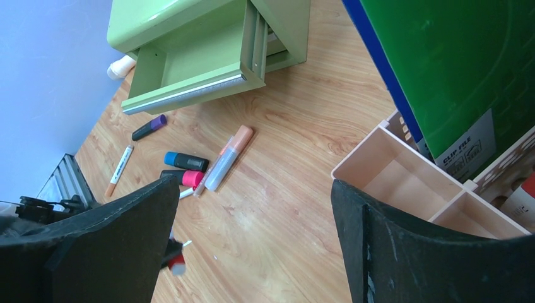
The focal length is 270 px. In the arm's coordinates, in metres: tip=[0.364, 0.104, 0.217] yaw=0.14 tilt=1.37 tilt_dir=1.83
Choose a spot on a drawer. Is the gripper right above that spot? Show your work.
Drawer: pixel (201, 64)
Where the gripper would land: (349, 234)
Gap right in the image ~ -0.183 m
Gap up in the image ~ 0.274 m
Image right, in the arm's axes = (cos(yaw), sin(yaw)) = (cos(0.14), sin(0.14)) = (0.990, 0.140)
Image up, in the arm's axes = (-sin(yaw), cos(yaw)) = (-0.140, 0.990)
Move = gap right * image right + gap up * image up = -0.183 * (0.990, 0.140) + 0.274 * (-0.140, 0.990) = (-0.220, 0.246) m
New position = tip + move = (0.364, 0.104) + (-0.220, 0.246) = (0.144, 0.350) m
Length of the move = sqrt((-0.220)**2 + 0.246**2) = 0.330 m
Lined up (within 0.02 m)? 0.330 >= 0.02, so no
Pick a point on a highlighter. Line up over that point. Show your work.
Highlighter: pixel (242, 137)
Where the gripper would land: (349, 234)
Gap right in the image ~ -0.140 m
Gap up in the image ~ 0.157 m
Image right, in the arm's axes = (cos(yaw), sin(yaw)) = (cos(0.14), sin(0.14)) = (0.990, 0.140)
Image up, in the arm's axes = (-sin(yaw), cos(yaw)) = (-0.140, 0.990)
Move = gap right * image right + gap up * image up = -0.140 * (0.990, 0.140) + 0.157 * (-0.140, 0.990) = (-0.161, 0.136) m
New position = tip + move = (0.364, 0.104) + (-0.161, 0.136) = (0.203, 0.240) m
Length of the move = sqrt((-0.161)**2 + 0.136**2) = 0.211 m
Lined up before the move (within 0.02 m)? 0.211 >= 0.02, so no
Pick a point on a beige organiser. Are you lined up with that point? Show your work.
Beige organiser: pixel (383, 167)
Where the gripper would land: (349, 234)
Gap right in the image ~ 0.051 m
Gap up in the image ~ 0.069 m
Image right, in the arm's axes = (cos(yaw), sin(yaw)) = (cos(0.14), sin(0.14)) = (0.990, 0.140)
Image up, in the arm's axes = (-sin(yaw), cos(yaw)) = (-0.140, 0.990)
Move = gap right * image right + gap up * image up = 0.051 * (0.990, 0.140) + 0.069 * (-0.140, 0.990) = (0.041, 0.075) m
New position = tip + move = (0.364, 0.104) + (0.041, 0.075) = (0.405, 0.179) m
Length of the move = sqrt(0.041**2 + 0.075**2) = 0.085 m
Lined up (within 0.02 m)? 0.085 >= 0.02, so no
